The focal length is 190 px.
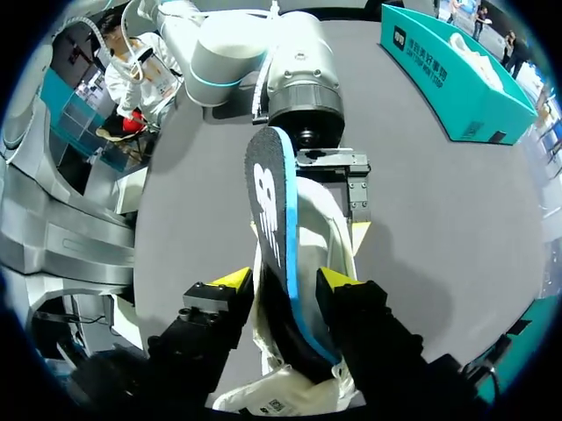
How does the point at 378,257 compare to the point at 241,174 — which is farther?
the point at 241,174

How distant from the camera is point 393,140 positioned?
0.237 metres

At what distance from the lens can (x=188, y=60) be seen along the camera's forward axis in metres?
0.212

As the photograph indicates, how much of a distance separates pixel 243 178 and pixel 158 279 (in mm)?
233

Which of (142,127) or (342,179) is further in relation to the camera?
(142,127)

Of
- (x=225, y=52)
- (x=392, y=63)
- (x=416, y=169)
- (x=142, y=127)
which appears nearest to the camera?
(x=225, y=52)

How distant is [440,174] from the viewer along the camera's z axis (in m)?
0.203

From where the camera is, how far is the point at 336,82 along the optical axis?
190 mm

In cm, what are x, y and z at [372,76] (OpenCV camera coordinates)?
(18.2, -26.0, 29.0)

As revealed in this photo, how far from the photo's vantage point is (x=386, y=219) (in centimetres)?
20.7

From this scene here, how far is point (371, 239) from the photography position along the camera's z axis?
204 millimetres

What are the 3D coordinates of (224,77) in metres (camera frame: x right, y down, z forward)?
(-0.090, -0.184, 0.219)

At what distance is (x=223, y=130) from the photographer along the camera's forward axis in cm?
31.4

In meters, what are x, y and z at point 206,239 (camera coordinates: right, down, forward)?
(-0.114, 0.055, 0.250)

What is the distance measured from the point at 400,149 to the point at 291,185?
24.0 cm

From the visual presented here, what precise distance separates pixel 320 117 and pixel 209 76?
19.9cm

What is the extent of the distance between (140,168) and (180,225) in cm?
194.0

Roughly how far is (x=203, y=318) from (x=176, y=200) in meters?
0.277

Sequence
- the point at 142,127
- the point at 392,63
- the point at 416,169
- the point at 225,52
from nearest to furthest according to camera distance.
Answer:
the point at 225,52 → the point at 416,169 → the point at 392,63 → the point at 142,127

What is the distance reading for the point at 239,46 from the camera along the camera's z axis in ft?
0.558

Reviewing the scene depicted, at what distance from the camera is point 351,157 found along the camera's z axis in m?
0.181

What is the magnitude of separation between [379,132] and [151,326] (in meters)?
0.522

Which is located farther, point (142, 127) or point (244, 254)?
point (142, 127)
